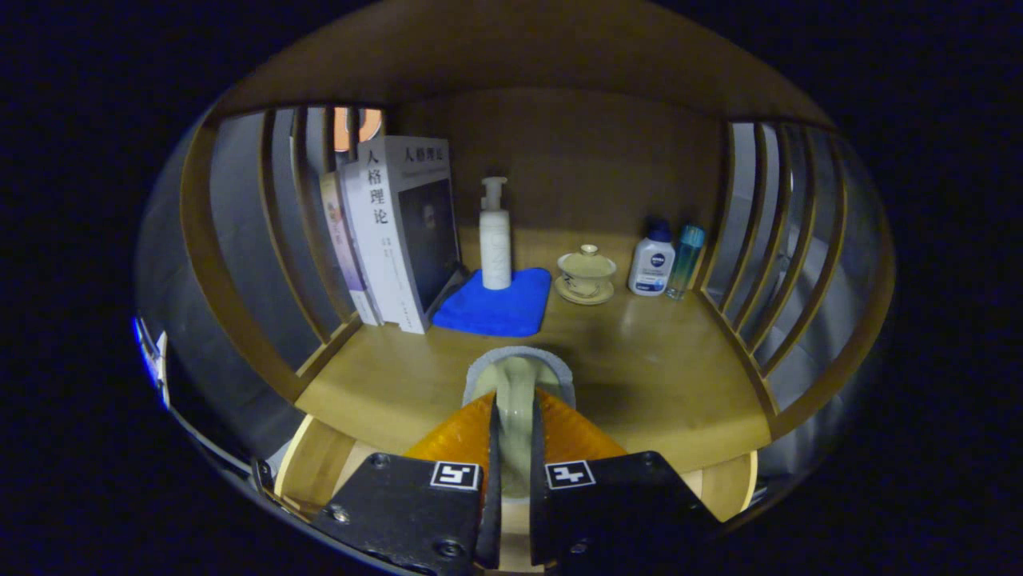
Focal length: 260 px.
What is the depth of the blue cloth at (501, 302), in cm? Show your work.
Physical size ≈ 13.2 cm
Endpoints: (443, 302), (546, 302)
Size in pixels = 546 - 443 = 103 px
Depth = focal length · physical size / size in pixels = 260 · 13.2 / 103 = 33.3 cm
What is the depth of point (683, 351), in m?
0.252
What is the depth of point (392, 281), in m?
0.276
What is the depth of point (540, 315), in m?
0.311
